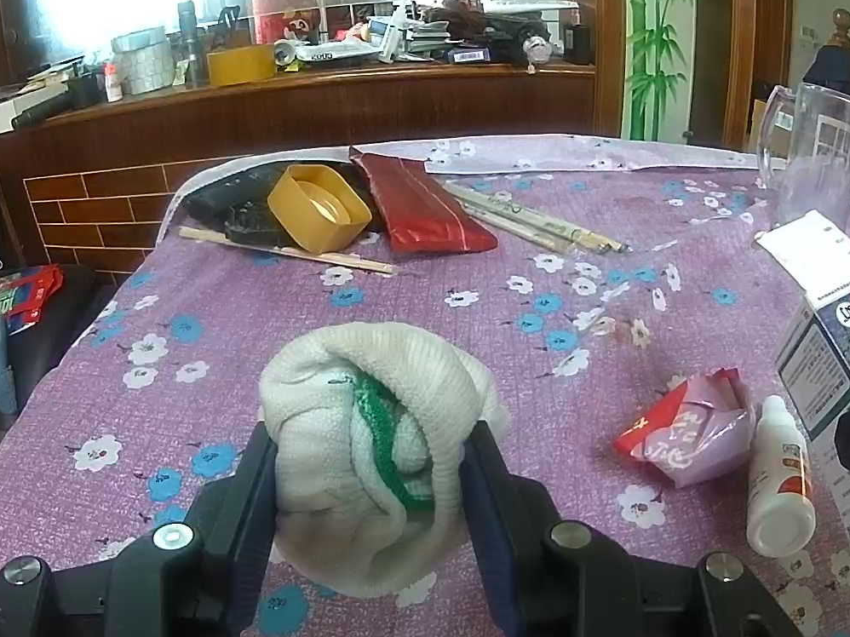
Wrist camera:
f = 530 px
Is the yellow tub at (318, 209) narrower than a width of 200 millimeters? yes
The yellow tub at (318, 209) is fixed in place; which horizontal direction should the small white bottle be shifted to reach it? left
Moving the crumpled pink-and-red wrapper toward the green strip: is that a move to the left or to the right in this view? left
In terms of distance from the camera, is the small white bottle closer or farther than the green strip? farther
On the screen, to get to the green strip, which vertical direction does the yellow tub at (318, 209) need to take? down
